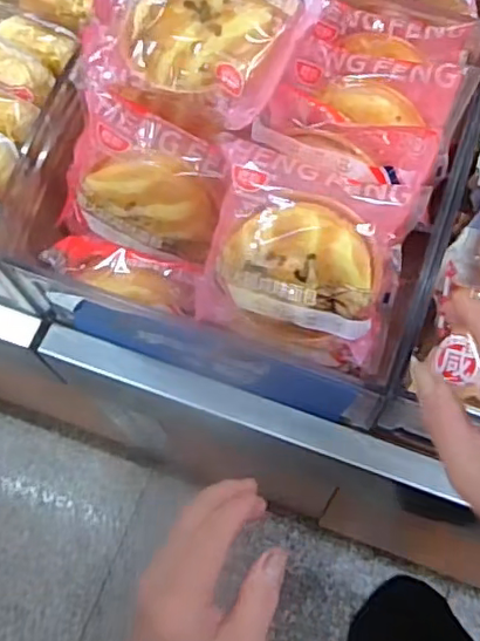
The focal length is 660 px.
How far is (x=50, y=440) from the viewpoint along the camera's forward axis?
1369mm

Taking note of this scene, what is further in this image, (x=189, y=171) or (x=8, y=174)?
(x=8, y=174)

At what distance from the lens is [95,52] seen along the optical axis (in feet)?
1.435

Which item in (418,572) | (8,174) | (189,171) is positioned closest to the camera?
(189,171)

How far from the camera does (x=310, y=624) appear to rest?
1222mm

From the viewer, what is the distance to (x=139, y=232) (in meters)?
0.489

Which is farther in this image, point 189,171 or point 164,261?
point 164,261

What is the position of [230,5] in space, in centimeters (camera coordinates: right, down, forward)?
(-0.6, -20.0, 40.1)

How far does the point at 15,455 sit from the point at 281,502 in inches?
20.54

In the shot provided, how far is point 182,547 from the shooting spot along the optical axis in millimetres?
359

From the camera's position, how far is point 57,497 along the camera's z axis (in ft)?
4.359

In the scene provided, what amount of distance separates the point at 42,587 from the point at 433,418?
3.678 feet

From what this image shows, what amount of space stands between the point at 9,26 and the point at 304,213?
324 millimetres

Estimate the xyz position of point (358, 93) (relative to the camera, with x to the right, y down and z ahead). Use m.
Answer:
(0.084, -0.161, 0.443)

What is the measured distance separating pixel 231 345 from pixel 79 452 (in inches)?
36.74

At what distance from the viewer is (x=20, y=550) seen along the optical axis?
1303 mm

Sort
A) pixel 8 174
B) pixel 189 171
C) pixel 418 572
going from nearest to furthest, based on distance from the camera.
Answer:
pixel 189 171 → pixel 8 174 → pixel 418 572

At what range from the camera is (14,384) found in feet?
4.578

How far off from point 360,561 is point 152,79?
107.4 centimetres

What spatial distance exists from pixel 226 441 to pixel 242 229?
0.951 meters

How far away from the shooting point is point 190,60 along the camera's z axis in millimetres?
403

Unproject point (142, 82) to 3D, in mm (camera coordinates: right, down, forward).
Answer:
(-62, -153, 416)
